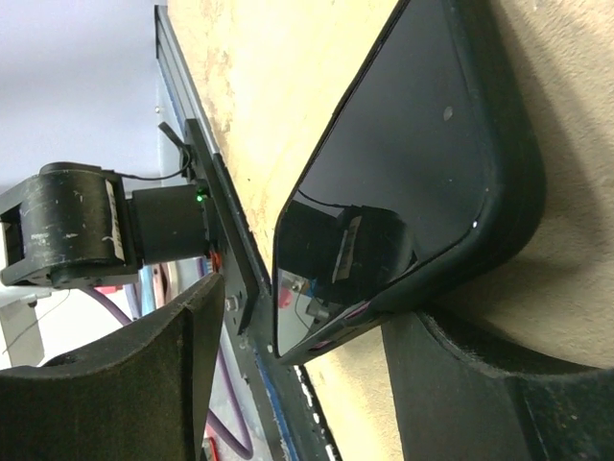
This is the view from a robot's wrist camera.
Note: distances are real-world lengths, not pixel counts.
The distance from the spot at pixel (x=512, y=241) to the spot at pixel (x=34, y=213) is 0.301 m.
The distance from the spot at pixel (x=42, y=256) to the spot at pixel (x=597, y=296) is 0.301 m.
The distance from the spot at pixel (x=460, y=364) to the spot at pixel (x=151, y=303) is 0.640 m.
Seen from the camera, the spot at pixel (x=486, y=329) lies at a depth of 0.113 m.
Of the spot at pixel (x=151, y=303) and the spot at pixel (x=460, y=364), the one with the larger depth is the spot at pixel (x=151, y=303).
